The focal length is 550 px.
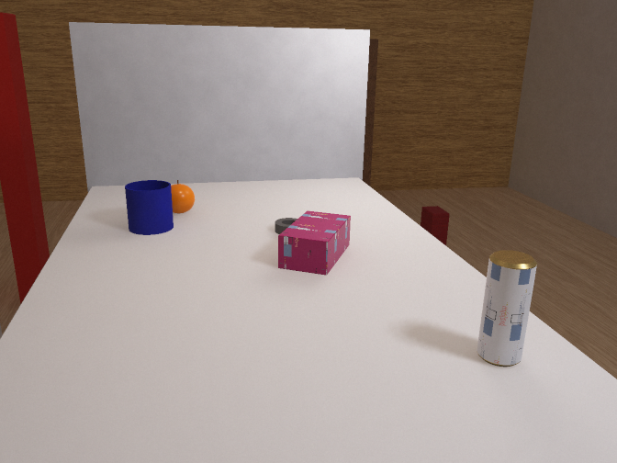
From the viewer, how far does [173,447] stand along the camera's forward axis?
52.7 centimetres

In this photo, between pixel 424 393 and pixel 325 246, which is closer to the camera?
pixel 424 393

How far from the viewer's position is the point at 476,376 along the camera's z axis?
0.650 meters

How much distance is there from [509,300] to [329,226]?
1.317 feet

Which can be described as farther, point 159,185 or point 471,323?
point 159,185

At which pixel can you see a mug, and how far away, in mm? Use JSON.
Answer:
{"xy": [149, 207], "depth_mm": 1078}

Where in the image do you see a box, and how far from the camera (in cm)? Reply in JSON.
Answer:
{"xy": [314, 242], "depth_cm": 91.1}

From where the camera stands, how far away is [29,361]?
26.07 inches

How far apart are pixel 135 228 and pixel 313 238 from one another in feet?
1.292

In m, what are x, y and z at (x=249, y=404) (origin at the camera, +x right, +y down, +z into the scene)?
(-0.063, 0.185, 0.592)

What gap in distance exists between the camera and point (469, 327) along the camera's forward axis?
0.762 meters

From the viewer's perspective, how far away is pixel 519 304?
63.9 cm

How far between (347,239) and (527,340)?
39.8cm

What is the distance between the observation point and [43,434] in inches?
21.33

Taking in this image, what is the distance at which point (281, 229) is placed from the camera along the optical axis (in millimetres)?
1107

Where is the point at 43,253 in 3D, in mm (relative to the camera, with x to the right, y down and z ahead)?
(-1246, 101, 2607)

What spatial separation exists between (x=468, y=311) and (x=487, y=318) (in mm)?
147

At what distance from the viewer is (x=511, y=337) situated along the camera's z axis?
0.653 meters

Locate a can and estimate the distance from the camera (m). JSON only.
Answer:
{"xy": [506, 307], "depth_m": 0.642}
